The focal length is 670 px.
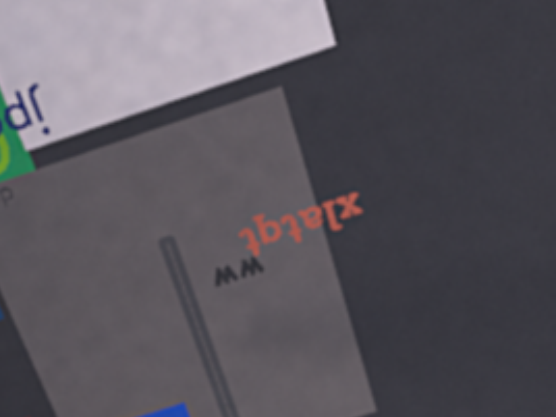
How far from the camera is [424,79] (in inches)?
6.72

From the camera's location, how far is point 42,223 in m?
0.164

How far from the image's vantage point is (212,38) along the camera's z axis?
0.158 m

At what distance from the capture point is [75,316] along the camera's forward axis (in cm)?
17.3

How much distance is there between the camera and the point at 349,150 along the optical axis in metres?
0.173

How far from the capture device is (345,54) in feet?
0.542
